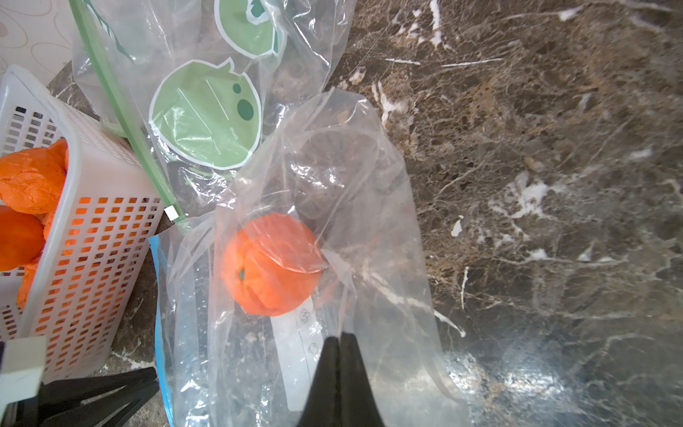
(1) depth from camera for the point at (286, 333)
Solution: 21.8 centimetres.
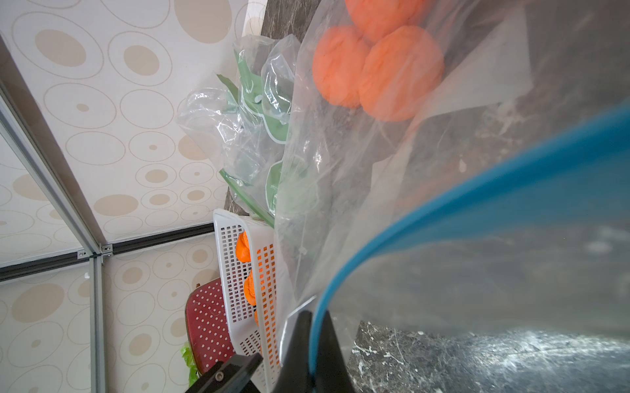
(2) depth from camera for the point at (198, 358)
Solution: 59.7 centimetres.
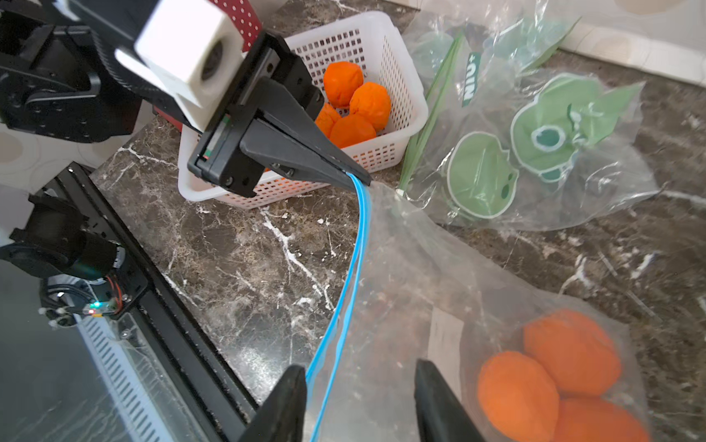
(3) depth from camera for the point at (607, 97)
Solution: 33.9 centimetres.
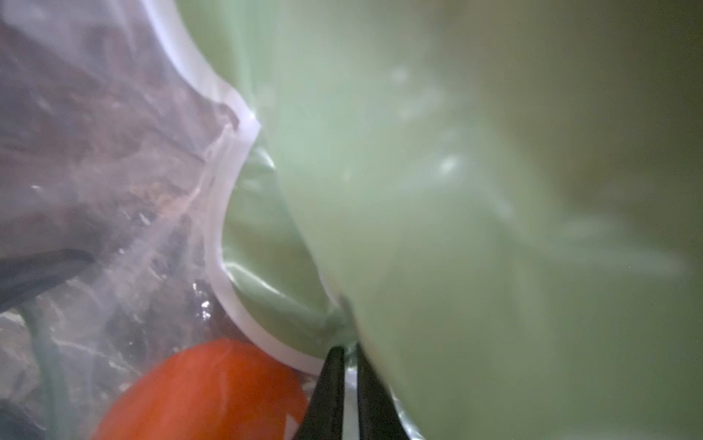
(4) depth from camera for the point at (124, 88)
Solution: 8.3 centimetres.
